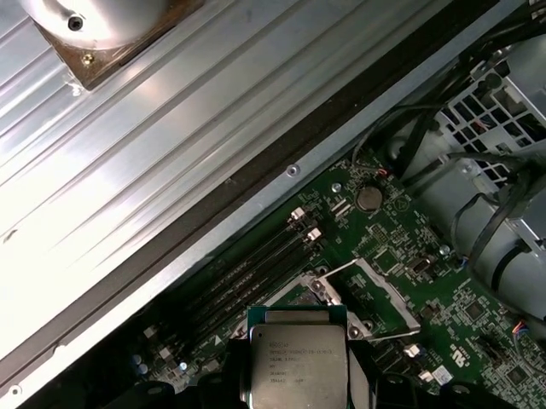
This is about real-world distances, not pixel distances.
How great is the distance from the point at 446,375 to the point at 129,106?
360 mm

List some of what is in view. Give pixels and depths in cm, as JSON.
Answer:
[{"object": "cpu cover", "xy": [376, 293], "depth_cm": 27.2}]

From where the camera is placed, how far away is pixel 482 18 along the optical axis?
136 millimetres

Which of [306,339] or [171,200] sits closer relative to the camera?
[306,339]

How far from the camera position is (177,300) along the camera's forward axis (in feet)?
0.91

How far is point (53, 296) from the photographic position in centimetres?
30.4

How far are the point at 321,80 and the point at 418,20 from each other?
0.11m

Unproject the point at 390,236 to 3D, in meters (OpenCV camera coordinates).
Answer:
(0.096, 0.022, 0.276)

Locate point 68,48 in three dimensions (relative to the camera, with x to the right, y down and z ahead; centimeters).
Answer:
(-19.2, -15.1, 31.3)

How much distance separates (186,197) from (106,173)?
79 millimetres

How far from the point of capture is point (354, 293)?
0.27m

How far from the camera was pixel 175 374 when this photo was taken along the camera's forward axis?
0.895 ft

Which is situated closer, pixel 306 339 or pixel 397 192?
pixel 306 339

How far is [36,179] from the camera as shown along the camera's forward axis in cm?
31.2

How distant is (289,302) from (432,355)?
121 millimetres

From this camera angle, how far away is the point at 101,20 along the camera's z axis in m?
0.28

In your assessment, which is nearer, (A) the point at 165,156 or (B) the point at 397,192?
(B) the point at 397,192

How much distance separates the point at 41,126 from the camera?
12.45 inches
